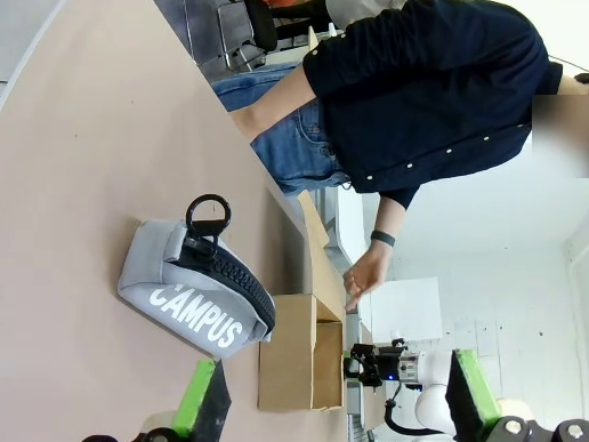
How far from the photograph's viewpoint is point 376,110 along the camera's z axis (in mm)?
780

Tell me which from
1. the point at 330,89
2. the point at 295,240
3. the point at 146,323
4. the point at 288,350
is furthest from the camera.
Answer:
the point at 295,240

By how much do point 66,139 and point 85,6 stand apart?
0.449 ft

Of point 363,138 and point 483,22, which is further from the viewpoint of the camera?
point 363,138

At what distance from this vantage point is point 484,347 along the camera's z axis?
3.129 metres

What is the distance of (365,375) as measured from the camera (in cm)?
102.3

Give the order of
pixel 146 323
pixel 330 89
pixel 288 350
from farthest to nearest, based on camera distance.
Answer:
pixel 330 89 → pixel 288 350 → pixel 146 323

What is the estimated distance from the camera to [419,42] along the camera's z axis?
0.662 metres

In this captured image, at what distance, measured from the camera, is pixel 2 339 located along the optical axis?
0.222 meters

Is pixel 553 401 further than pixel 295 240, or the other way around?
pixel 553 401

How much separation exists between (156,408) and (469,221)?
3128 millimetres

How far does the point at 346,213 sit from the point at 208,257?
1.221 metres

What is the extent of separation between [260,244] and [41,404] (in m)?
0.477

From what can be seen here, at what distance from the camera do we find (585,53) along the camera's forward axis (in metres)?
1.942

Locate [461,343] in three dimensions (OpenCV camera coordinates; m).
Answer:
(1.421, 1.034, 3.221)

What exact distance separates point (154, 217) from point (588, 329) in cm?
355.1

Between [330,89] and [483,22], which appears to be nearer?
[483,22]

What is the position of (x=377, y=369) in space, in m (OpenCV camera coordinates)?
(0.215, 0.386, 1.016)

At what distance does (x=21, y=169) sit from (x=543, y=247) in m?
3.862

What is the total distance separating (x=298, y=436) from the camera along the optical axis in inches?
29.04

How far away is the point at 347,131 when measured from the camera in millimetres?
819

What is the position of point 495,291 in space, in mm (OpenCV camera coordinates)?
(1749, 606, 3271)

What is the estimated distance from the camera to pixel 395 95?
75.7 cm
